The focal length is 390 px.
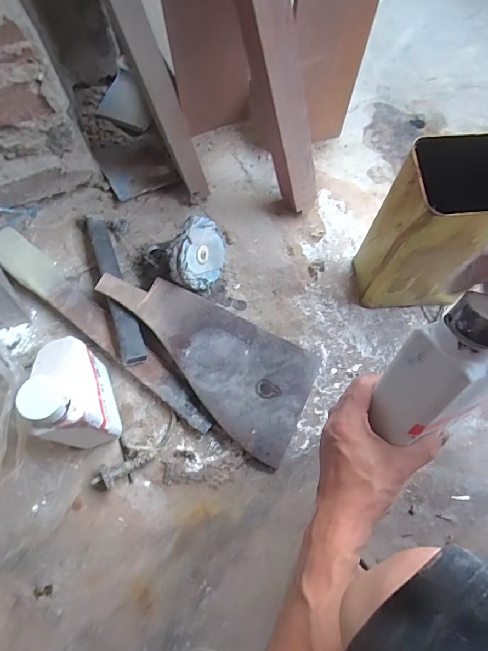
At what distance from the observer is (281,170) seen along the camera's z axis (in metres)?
0.638

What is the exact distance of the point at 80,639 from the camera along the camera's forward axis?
46.0 centimetres

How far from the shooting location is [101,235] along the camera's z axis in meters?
0.636

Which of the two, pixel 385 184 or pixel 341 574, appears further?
pixel 385 184

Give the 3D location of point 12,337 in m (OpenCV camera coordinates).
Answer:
(-0.350, 0.018, 0.586)

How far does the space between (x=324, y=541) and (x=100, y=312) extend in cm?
44.7

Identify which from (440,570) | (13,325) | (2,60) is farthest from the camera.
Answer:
(13,325)

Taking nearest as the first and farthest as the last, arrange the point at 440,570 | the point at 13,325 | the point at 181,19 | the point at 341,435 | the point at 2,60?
the point at 440,570
the point at 341,435
the point at 2,60
the point at 13,325
the point at 181,19

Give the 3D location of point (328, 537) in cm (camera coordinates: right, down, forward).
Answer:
(6.8, 17.0, 31.2)

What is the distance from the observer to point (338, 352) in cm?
61.5

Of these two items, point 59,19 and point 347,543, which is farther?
point 59,19

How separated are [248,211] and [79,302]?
1.073 ft

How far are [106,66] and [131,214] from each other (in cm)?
35.3

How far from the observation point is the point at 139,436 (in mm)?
548

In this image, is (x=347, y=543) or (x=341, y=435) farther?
(x=341, y=435)

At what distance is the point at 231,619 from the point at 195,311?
401 mm

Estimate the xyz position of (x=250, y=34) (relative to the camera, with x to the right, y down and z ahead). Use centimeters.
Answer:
(0.8, -35.6, 47.6)

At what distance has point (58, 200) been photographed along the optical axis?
2.165 ft

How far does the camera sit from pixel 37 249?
62.5 centimetres

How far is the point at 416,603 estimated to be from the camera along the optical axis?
0.508 ft

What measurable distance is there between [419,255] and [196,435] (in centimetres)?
38.2

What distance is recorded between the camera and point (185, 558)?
50.1cm

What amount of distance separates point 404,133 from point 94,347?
698 mm
